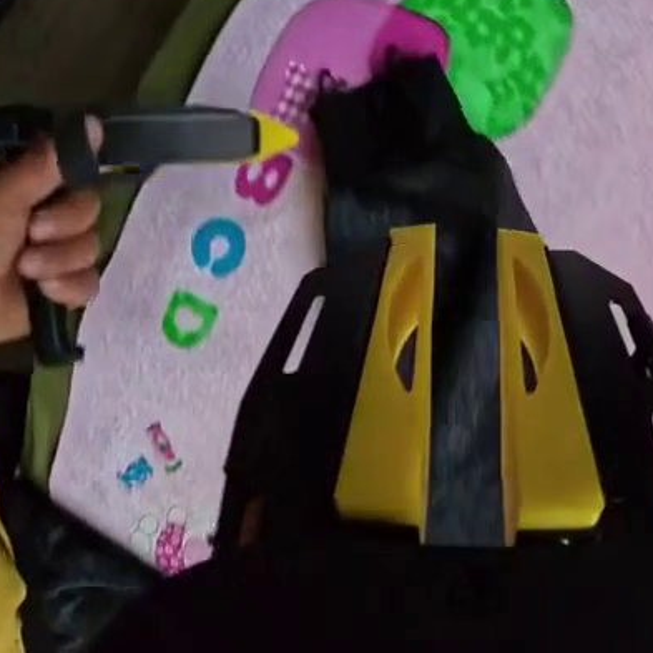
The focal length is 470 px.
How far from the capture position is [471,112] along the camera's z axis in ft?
0.920

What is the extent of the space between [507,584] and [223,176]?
1.104 feet

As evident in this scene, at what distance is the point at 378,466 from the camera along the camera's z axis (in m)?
0.070

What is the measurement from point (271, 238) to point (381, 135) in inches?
4.13

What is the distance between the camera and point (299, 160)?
32.0 cm

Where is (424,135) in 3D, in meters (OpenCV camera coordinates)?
(0.060, -0.123, 0.281)

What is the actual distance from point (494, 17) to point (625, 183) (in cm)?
15.5

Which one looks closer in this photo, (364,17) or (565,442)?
(565,442)

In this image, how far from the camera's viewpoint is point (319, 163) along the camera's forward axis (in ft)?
1.037

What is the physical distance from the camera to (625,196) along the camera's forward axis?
253 mm

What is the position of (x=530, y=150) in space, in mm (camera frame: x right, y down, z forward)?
(132, -114, 270)

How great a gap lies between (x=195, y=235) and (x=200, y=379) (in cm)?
10.6

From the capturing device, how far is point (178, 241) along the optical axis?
35.5 centimetres

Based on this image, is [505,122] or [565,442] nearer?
[565,442]

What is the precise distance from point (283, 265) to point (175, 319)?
99 millimetres

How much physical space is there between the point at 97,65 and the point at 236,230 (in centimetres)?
126.8

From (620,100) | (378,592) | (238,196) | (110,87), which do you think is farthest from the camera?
(110,87)

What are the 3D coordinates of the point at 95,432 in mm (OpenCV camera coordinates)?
(-204, 97, 398)

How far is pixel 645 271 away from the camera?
0.253 m

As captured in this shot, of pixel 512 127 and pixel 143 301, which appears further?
pixel 143 301

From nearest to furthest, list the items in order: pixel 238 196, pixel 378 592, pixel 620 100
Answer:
1. pixel 378 592
2. pixel 620 100
3. pixel 238 196

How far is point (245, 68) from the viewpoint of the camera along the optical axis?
329 millimetres

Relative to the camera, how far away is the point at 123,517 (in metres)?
0.397
